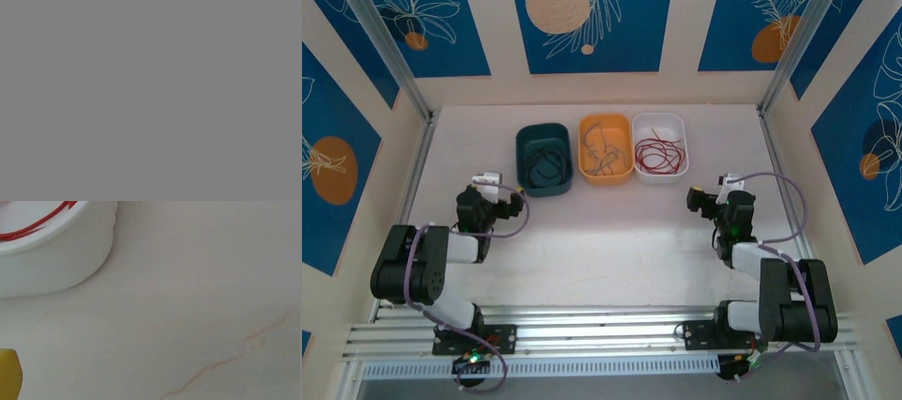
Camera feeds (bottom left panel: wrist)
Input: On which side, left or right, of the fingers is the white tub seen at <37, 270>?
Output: left
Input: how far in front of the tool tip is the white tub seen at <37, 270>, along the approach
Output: 90mm
